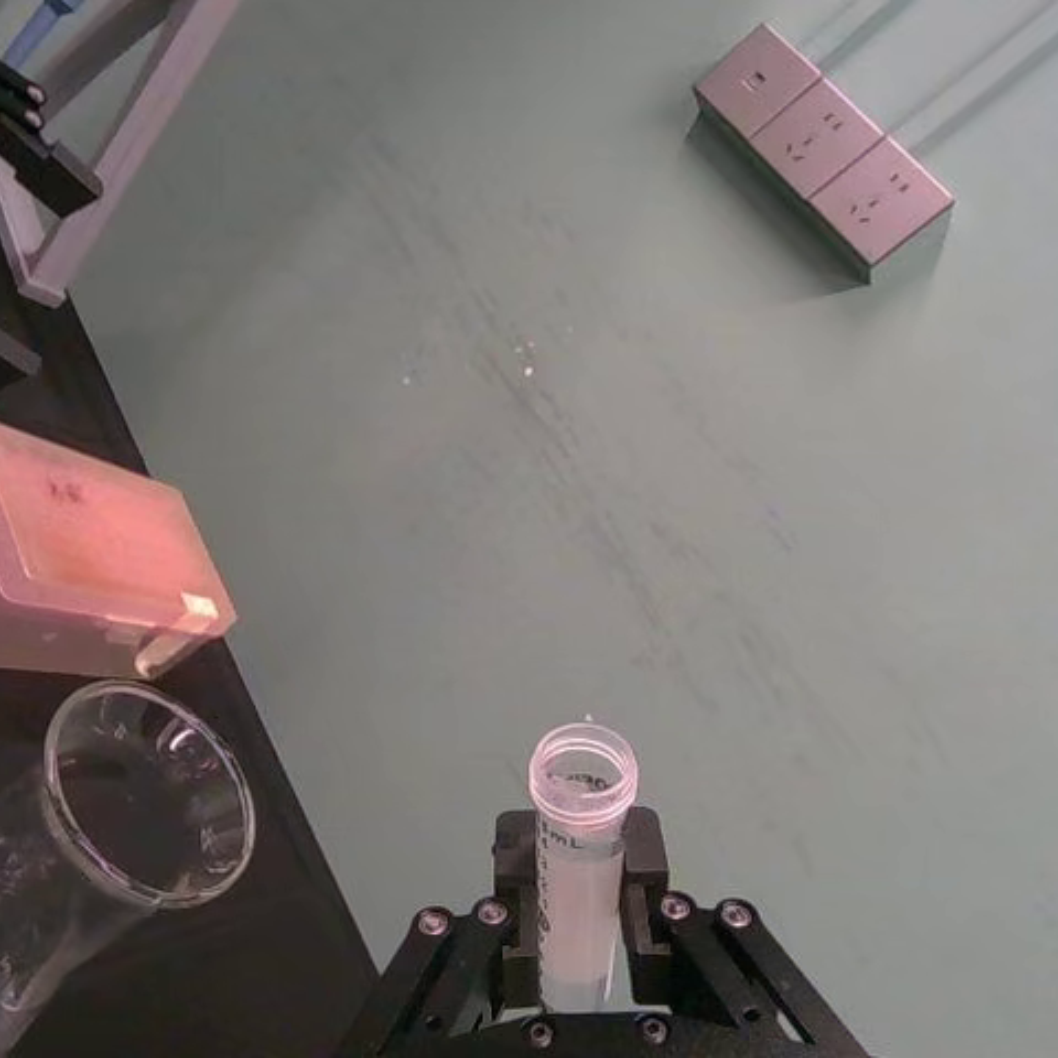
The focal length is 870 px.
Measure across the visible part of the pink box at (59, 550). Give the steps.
True span ≈ 9.4 cm
Edge pixels: (50, 671), (68, 449)
Span in pixels = √((68 - 50)² + (671 - 449)²) = 223 px
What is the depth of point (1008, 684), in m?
0.652
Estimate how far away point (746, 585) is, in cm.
73.8
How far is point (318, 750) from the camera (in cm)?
85.7
